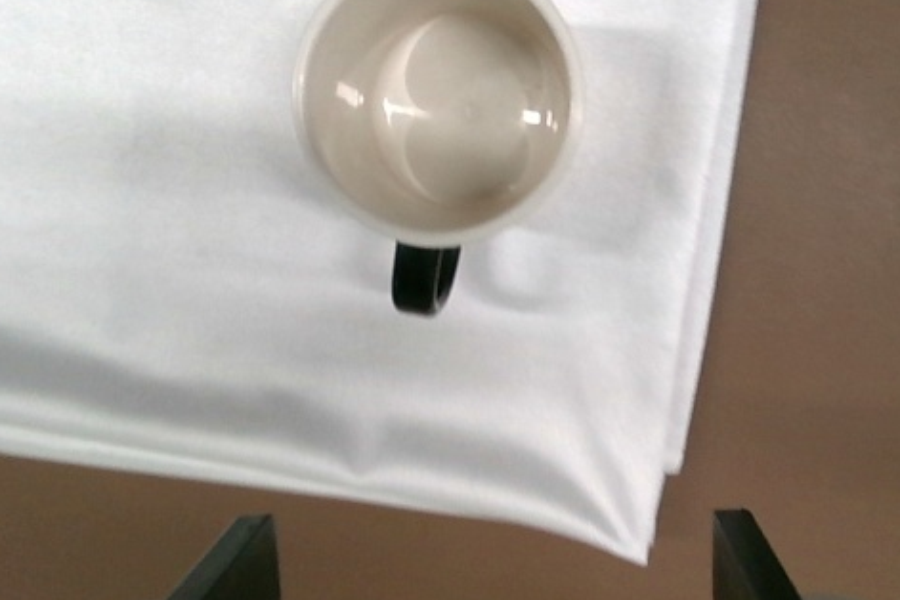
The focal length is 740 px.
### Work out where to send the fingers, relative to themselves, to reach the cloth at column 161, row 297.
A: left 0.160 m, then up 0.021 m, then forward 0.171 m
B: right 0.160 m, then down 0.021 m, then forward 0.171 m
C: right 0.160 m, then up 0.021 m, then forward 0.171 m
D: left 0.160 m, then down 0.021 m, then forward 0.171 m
A

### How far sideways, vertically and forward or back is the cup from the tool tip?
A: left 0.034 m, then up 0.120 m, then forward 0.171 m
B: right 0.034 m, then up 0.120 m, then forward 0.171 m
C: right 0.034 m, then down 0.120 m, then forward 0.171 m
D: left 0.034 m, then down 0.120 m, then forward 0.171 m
A

